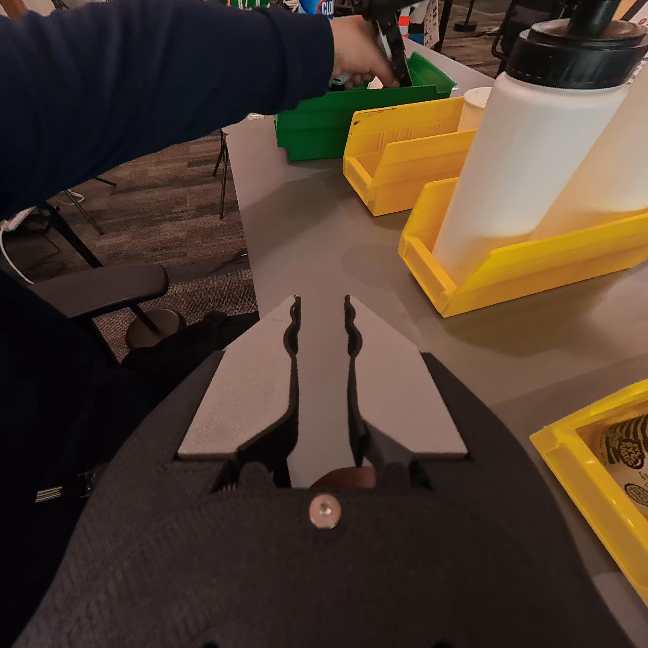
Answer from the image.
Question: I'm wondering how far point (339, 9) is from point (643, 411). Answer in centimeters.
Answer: 284.2 cm.

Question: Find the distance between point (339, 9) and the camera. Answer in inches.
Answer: 75.1 in.

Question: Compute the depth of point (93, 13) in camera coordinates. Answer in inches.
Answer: 9.7 in.

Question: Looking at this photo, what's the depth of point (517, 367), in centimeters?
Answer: 26.3 cm.

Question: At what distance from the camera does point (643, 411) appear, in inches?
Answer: 8.2 in.

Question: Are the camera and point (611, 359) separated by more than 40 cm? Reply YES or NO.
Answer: NO.

